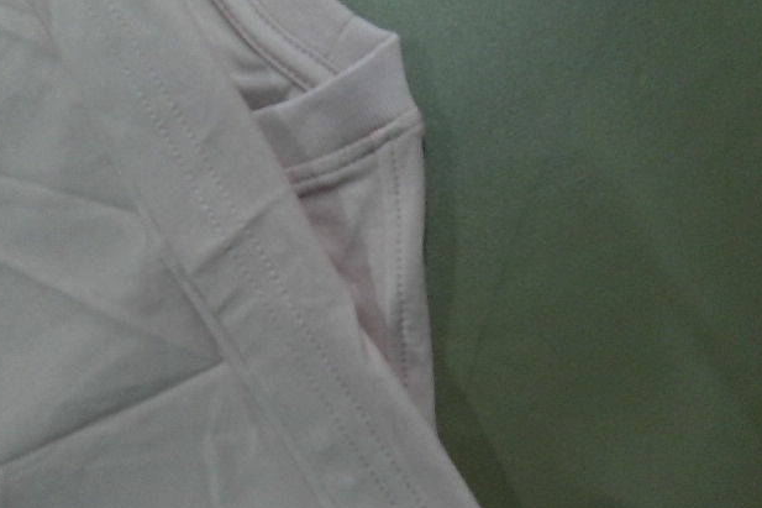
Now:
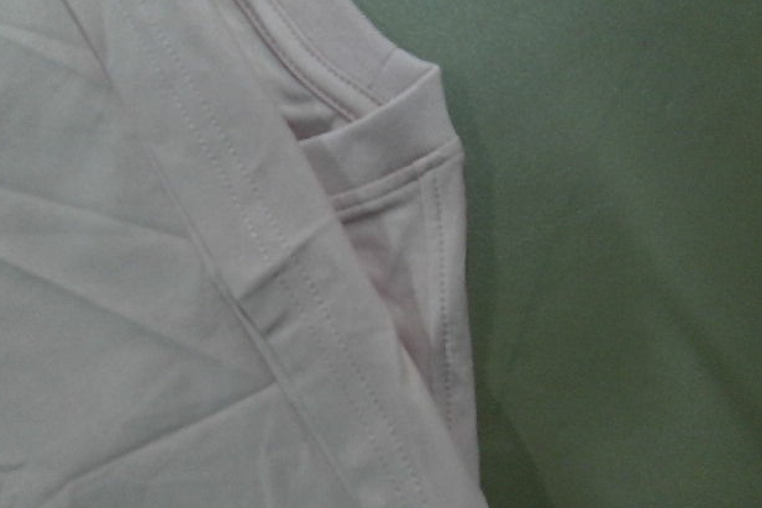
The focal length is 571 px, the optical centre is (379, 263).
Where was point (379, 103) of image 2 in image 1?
[336, 72]
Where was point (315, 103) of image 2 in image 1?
[270, 72]
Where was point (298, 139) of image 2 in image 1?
[251, 109]
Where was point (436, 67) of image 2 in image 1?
[394, 35]
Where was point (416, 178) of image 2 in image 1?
[373, 150]
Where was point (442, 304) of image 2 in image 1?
[400, 284]
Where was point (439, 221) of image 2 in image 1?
[398, 197]
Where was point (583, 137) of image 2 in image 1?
[551, 110]
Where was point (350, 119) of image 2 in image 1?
[305, 89]
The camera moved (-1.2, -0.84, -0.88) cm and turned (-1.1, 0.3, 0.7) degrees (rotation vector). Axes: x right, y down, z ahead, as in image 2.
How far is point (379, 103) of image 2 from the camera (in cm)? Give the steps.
Match in image 1: (336, 72)
Lens distortion: small
Without the rotation = (336, 72) rotated by (1.1, -0.3, -0.7) degrees = (330, 60)
Parallax in x = 330 - 379 = -49 px
Pixels from centre = 330 - 379 = -49 px
Depth = (focal length * move right - pixels from centre * move ahead) / parallax = (571 * (-1.2) - (-49) * (-0.88)) / (-49) = (-685.2 - 43.12) / (-49) = -728.32 / (-49) = 14.9 cm
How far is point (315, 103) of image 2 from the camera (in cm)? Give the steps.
Match in image 1: (270, 72)
Lens distortion: small
Without the rotation = (270, 72) rotated by (1.1, -0.3, -0.7) degrees = (264, 61)
Parallax in x = 264 - 315 = -51 px
Pixels from centre = 264 - 379 = -115 px
Depth = (focal length * move right - pixels from centre * move ahead) / parallax = (571 * (-1.2) - (-115) * (-0.88)) / (-51) = (-685.2 - 101.2) / (-51) = -786.4 / (-51) = 15.4 cm
